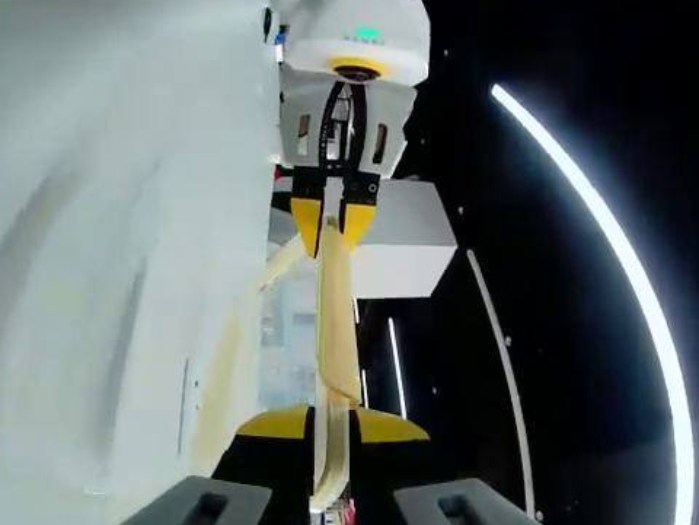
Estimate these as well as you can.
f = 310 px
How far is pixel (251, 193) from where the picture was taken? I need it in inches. 35.6 inches
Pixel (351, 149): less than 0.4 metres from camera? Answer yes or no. yes
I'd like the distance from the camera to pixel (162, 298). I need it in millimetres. 293 millimetres
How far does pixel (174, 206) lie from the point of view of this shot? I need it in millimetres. 329 millimetres
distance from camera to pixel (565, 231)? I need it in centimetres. 203.5 centimetres
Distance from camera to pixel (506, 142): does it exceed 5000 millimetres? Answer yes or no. no
